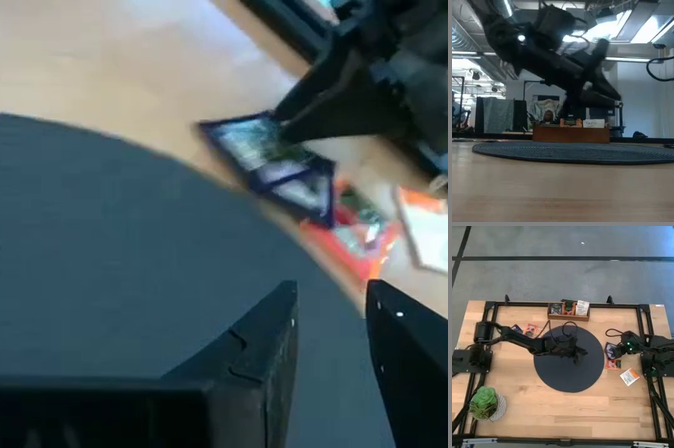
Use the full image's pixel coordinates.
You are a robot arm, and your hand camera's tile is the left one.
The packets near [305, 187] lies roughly 17.8 cm from the fingertips.
